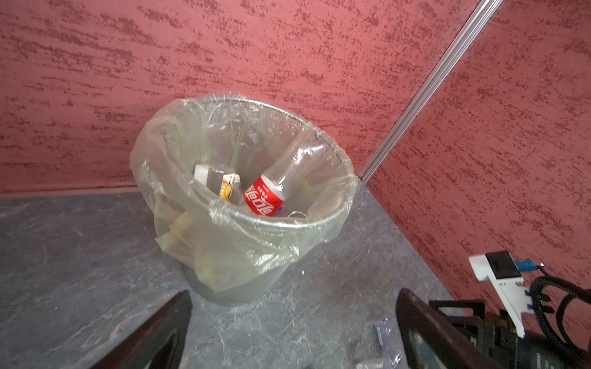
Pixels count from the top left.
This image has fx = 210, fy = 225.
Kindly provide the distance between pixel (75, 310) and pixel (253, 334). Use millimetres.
280
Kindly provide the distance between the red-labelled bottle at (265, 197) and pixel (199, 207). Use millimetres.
169
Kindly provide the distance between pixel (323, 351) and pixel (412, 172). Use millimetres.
637
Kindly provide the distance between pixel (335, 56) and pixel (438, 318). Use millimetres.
526
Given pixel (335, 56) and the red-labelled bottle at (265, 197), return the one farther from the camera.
pixel (335, 56)
